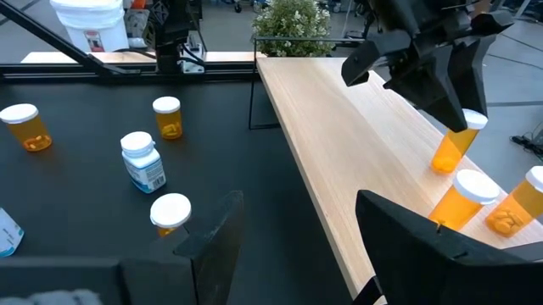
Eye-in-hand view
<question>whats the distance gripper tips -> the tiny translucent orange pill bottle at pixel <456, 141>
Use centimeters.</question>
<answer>22.0 cm.</answer>
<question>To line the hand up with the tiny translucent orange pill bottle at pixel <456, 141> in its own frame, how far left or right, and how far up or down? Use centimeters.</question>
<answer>Right by 16.1 cm, down by 2.3 cm.</answer>
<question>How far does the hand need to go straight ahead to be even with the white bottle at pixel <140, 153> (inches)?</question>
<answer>9.9 in.</answer>
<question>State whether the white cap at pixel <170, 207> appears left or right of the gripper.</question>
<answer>Left.</answer>
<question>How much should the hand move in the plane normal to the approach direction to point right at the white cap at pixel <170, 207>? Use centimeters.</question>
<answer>Left by 12.8 cm, down by 11.4 cm.</answer>
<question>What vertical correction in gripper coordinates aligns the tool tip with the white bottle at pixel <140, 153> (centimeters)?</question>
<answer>Down by 7.5 cm.</answer>
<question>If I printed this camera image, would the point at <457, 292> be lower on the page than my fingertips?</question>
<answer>Yes.</answer>
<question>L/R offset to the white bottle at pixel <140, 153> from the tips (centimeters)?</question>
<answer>Left by 19.0 cm.</answer>
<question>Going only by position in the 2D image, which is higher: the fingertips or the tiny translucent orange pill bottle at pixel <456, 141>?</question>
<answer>The tiny translucent orange pill bottle at pixel <456, 141>.</answer>
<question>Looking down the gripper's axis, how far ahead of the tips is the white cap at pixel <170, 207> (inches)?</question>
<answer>7.0 in.</answer>
